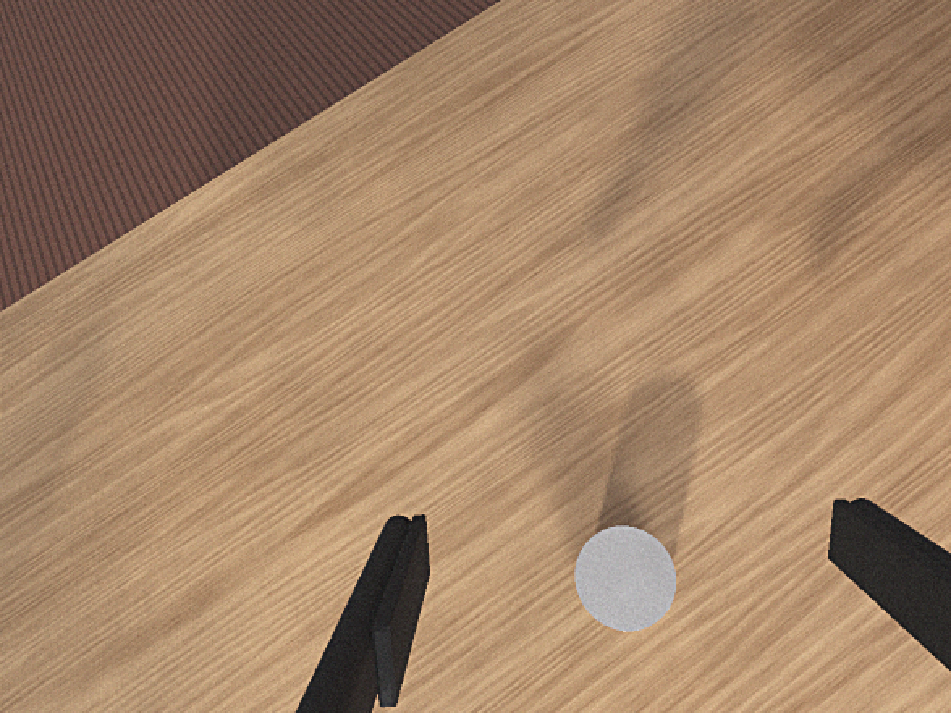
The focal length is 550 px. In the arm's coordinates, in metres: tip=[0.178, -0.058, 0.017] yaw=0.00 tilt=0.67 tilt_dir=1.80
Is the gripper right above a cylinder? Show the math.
Cylinder: pixel (625, 577)
Going straight down, the gripper lands at: (629, 559)
Error right in the picture ≈ -0.001 m
Error up in the picture ≈ -0.005 m
Picture right, in the arm's axes = (cos(yaw), sin(yaw)) = (cos(0.00), sin(0.00)) = (1.000, 0.000)
Picture up, in the arm's axes = (-sin(yaw), cos(yaw)) = (0.000, 1.000)
Move = error right × picture right + error up × picture up = -0.001 × (1.000, 0.000) + (-0.005) × (0.000, 1.000) = (-0.001, -0.005) m
New position = tip + move = (0.178, -0.058) + (-0.001, -0.005) = (0.177, -0.063) m
Distance to move = √((-0.001)² + (-0.005)²) = 0.005 m
Lined up (within 0.02 m)? 0.005 < 0.02, so yes
